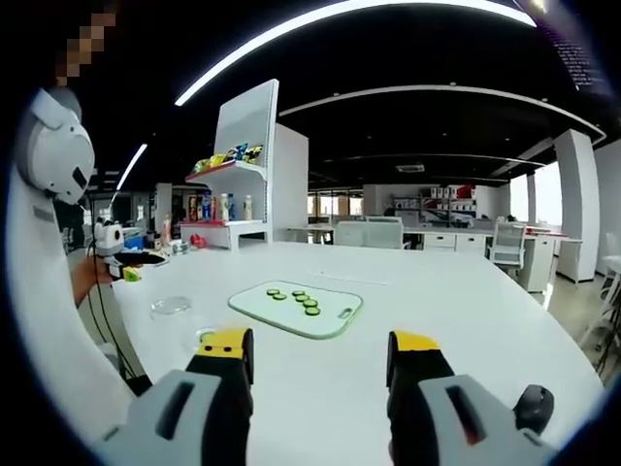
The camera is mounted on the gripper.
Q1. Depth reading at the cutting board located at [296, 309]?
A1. approx. 41.7 cm

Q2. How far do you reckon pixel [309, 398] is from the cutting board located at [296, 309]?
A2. approx. 24.2 cm

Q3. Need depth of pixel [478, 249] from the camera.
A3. approx. 193.4 cm

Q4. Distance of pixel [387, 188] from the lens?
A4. approx. 576.5 cm

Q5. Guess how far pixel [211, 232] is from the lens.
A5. approx. 117.4 cm

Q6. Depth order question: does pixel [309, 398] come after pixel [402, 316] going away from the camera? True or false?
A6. false

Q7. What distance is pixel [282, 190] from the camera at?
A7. approx. 320.8 cm

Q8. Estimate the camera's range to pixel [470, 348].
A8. approx. 22.8 cm

